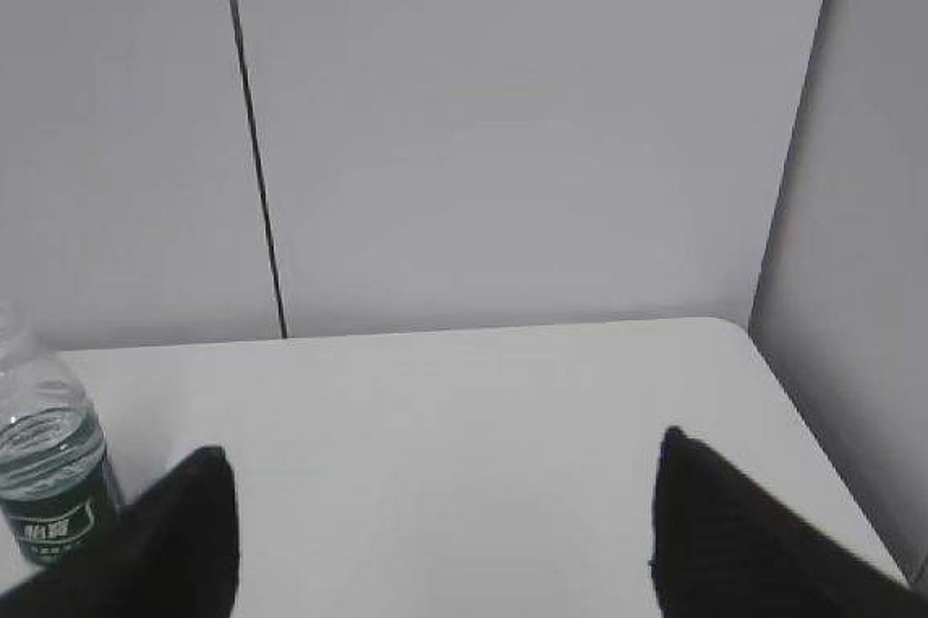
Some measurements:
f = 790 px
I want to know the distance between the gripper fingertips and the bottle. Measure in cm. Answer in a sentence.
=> The distance from the fingertips to the bottle is 34.1 centimetres.
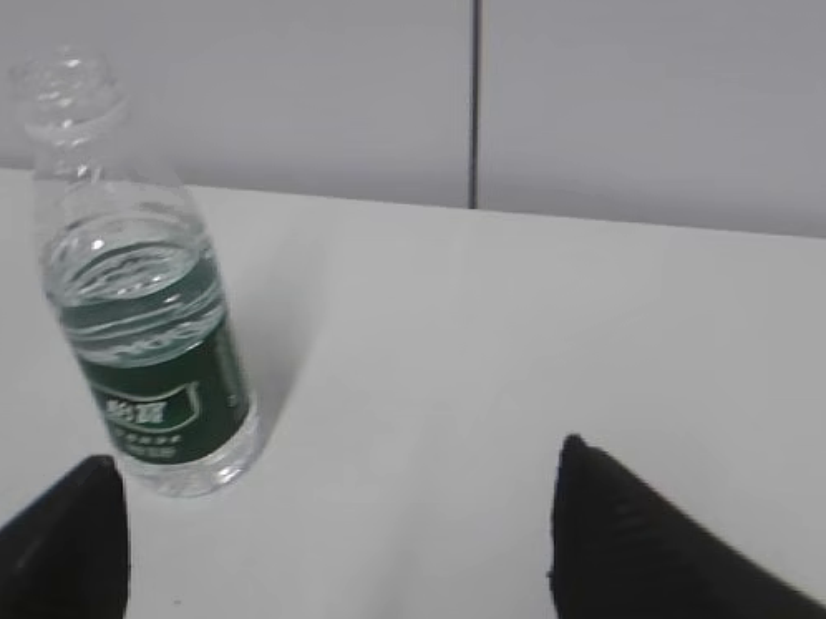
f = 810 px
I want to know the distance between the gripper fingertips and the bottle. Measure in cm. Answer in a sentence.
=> The distance from the fingertips to the bottle is 16.2 centimetres.
